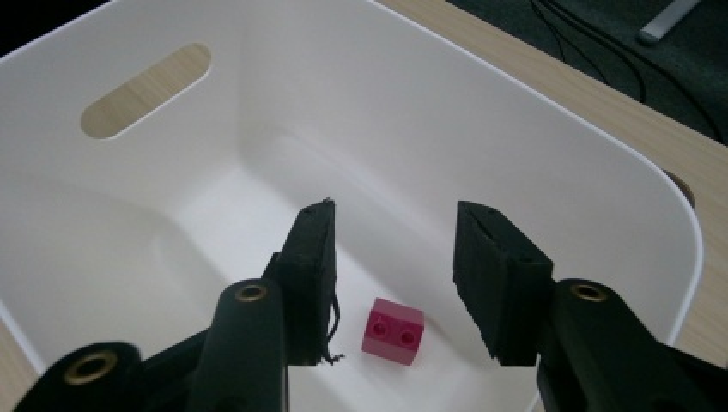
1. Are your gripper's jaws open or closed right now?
Open
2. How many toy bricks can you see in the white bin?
There is one toy brick in the bin.
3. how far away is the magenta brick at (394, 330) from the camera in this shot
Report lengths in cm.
roughly 22 centimeters
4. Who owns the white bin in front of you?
I can't tell from the photo who owns the white bin.
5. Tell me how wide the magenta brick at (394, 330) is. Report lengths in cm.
roughly 3 centimeters
